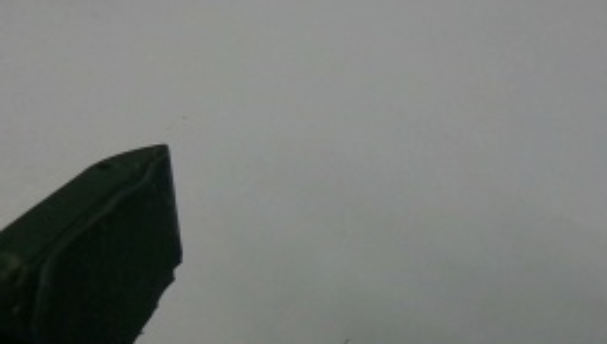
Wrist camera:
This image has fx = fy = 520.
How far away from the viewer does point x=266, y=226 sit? 0.175 metres
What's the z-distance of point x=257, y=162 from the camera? 0.191 metres
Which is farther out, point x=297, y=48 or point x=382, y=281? point x=297, y=48
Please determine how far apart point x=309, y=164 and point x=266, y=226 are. 0.028 metres
